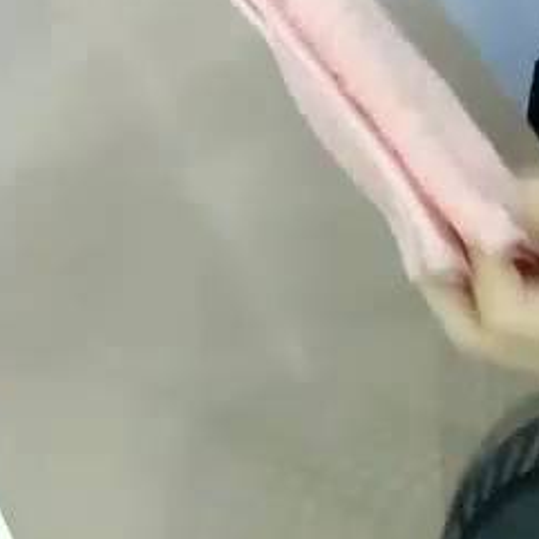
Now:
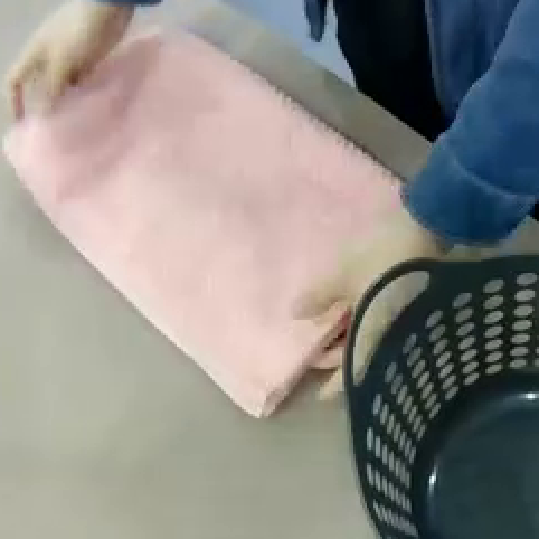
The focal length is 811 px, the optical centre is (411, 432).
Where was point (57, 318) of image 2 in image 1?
[148, 246]
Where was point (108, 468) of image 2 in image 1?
[162, 421]
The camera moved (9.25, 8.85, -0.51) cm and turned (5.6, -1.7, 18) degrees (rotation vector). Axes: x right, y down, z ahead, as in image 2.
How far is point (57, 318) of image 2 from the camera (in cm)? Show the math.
Match in image 1: (148, 246)
Lens distortion: too large to triangulate
Depth by eye ≈ 73.3 cm
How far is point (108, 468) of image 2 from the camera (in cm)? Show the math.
Match in image 1: (162, 421)
Lens distortion: too large to triangulate
Depth by eye ≈ 69.1 cm
